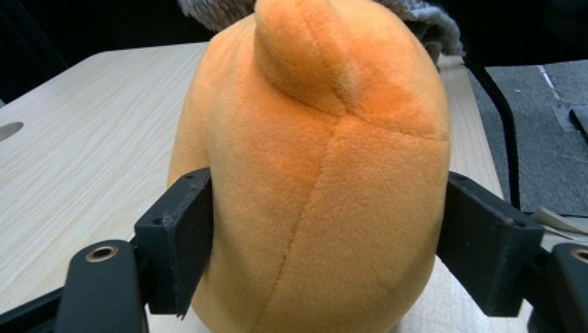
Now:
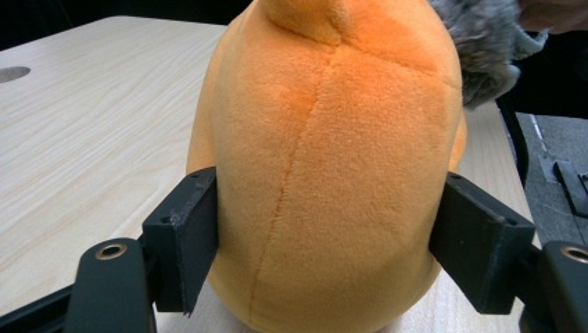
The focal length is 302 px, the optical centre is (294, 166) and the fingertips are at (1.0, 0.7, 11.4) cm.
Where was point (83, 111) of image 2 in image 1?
[72, 156]
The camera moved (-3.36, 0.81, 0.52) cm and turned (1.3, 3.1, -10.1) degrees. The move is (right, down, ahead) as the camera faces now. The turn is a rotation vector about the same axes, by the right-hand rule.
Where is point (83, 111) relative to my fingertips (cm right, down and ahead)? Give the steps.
Match in image 1: (72, 156)
Lens distortion: small
Corrected for the turn = (72, 156) rotated by (-1.3, -3.1, 10.1) degrees = (51, 121)
Disparity in x = 51 - 83 = -32 px
Pixels from centre = 51 - 294 = -243 px
Depth = (focal length · move right - pixels from centre · move ahead) / disparity = (302 · (-3.36) - (-243) · 0.52) / (-32) = (-1014.72 - (-126.36)) / (-32) = -888.36 / (-32) = 27.8 cm
Right of the camera = (x - centre x) · depth / focal length = (83 - 294) · 27.8 / 302 = -19.4 cm
Down from the camera = (y - centre y) · depth / focal length = (111 - 166) · 27.8 / 302 = -5.1 cm
Offset = (right, down, depth) - fingertips = (-19.4, -5.1, 27.8) - (1.0, 0.7, 11.4) = (-20.4, -5.8, 16.4) cm
Is that point where the fingertips would close? no
